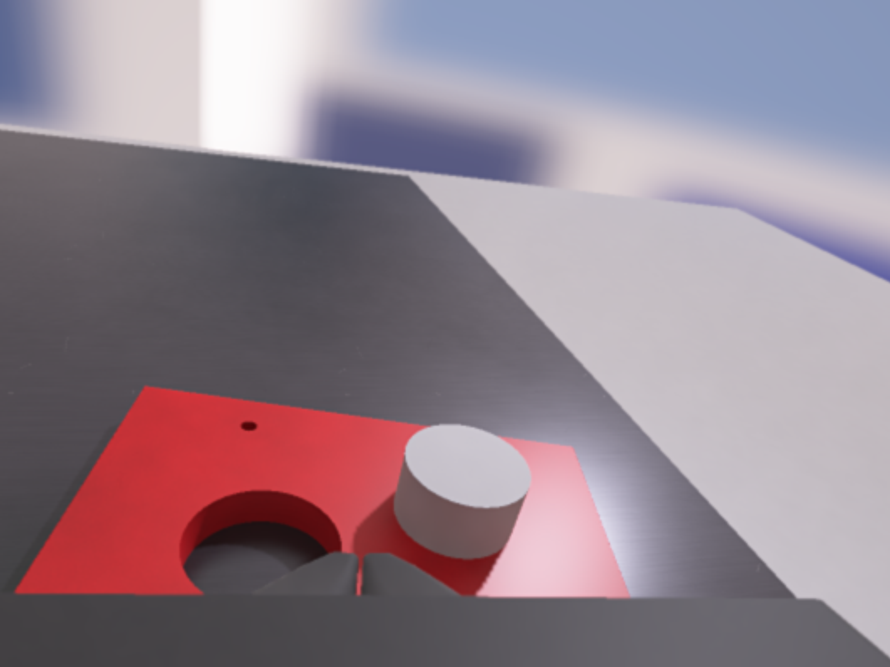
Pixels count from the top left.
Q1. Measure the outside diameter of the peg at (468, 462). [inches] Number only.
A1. 1.8

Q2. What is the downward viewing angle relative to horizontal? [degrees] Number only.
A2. 26

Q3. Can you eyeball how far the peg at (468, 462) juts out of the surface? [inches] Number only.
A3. 1.0

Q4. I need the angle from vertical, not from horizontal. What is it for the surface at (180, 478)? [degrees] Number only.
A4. 90

